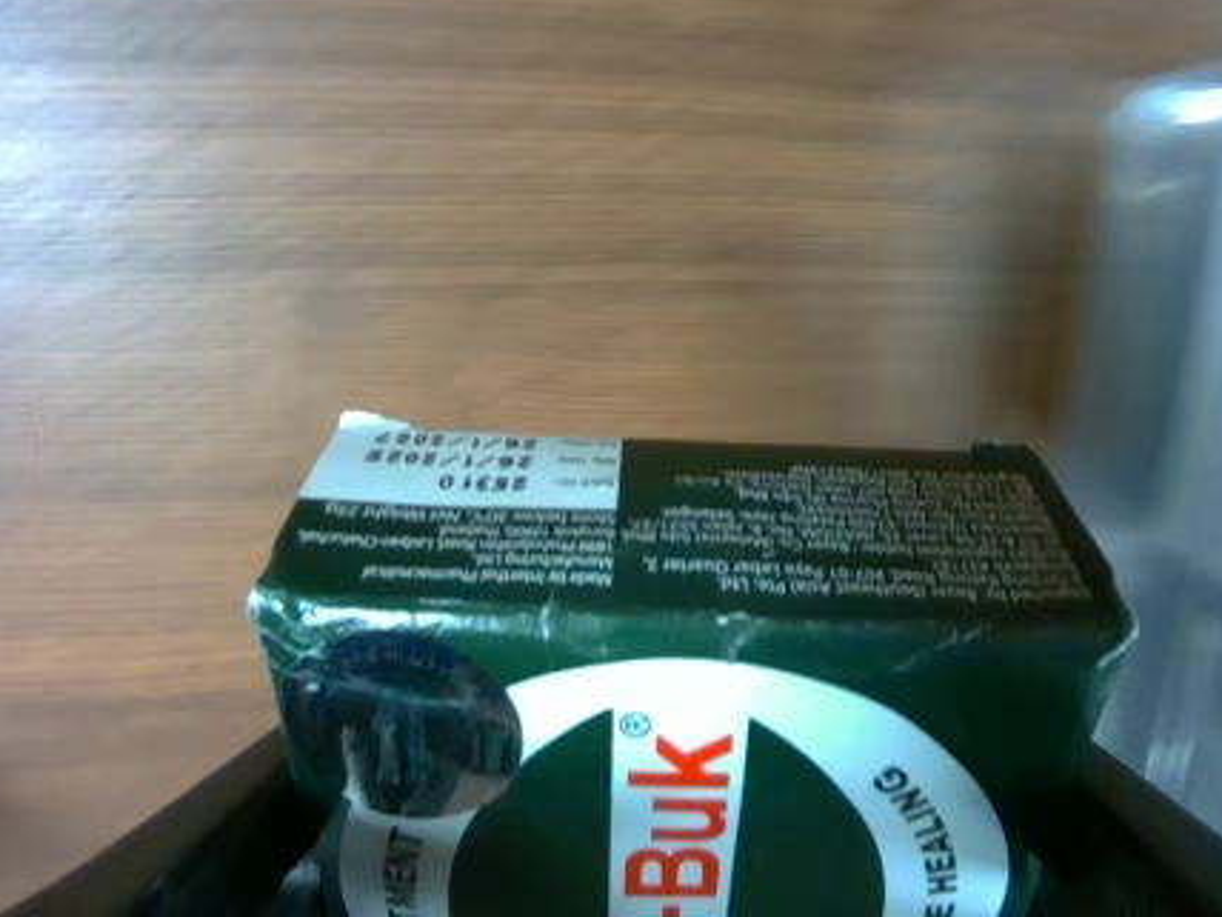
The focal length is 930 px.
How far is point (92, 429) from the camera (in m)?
0.210
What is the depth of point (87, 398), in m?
0.208
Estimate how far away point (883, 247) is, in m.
0.235
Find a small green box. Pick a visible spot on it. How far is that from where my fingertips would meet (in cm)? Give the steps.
Where the fingertips would meet: at (676, 734), depth ≈ 9.5 cm
Small green box: at (692, 675), depth ≈ 6.6 cm
Forward = object depth − fingertip depth = 6.6 − 9.5 = -2.9 cm
Right of the fingertips ≈ 0.1 cm
Down from the fingertips ≈ -1.5 cm
Distance = √(forward² + right² + down²) = √((-2.9)² + 0.1² + (-1.5)²) = 3.3 cm
